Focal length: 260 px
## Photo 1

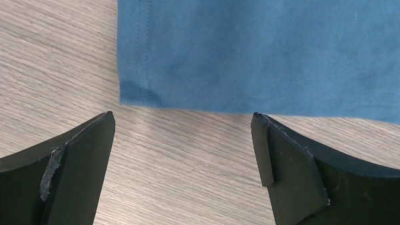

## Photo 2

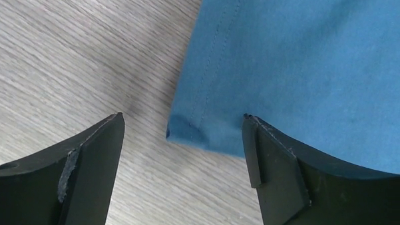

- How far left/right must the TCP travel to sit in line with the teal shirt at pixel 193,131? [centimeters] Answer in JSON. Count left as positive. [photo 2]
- {"left_cm": -0.6}
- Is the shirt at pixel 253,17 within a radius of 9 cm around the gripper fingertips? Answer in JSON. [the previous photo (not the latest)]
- {"result": true}
